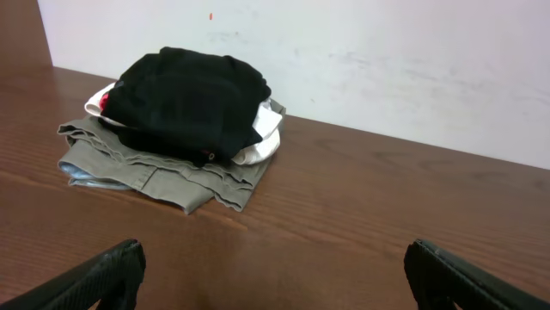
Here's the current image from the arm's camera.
depth at the black garment at (x=187, y=95): 34.9 cm.
fingers to the white garment at (x=256, y=153) forward along the gripper's axis: 26.8 cm.
the black garment at (x=187, y=95) horizontal offset from tool tip: 11.3 cm to the left.
the white garment at (x=256, y=153) lateral offset from jaws: 2.9 cm to the left.
